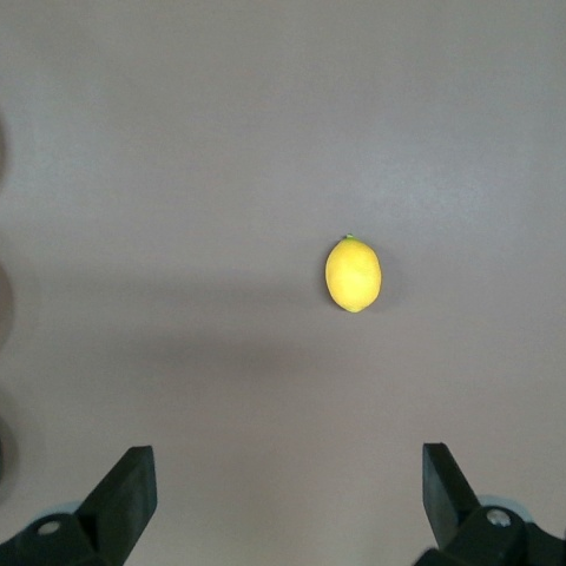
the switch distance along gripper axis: no switch in this image
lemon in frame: true
